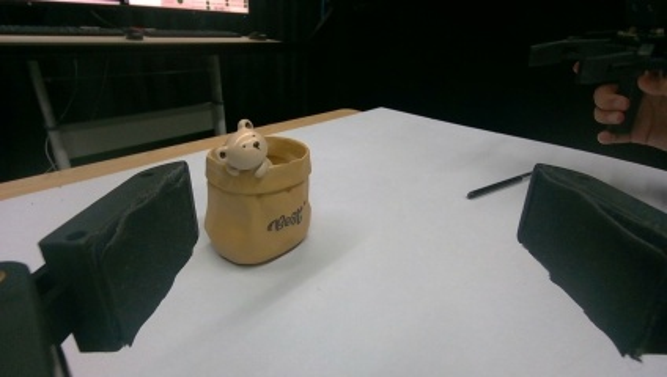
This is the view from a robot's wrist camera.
How wide does the hand have to open to take the tan pot? Approximately 7.5 centimeters
Give me the range from the camera to the tan pot. Approximately 23.7 centimeters
